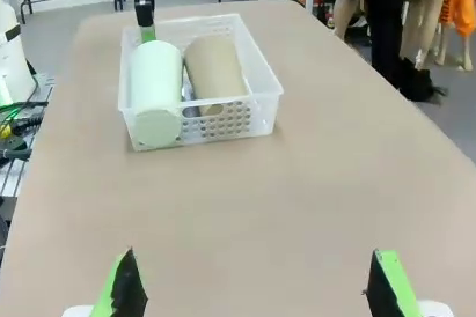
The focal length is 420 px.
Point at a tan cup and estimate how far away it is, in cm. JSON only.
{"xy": [211, 59], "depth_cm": 58.8}
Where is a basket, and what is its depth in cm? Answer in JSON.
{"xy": [247, 115], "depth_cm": 55.2}
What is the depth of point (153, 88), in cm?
54.0
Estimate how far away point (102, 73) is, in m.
0.75
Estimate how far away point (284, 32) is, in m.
0.93
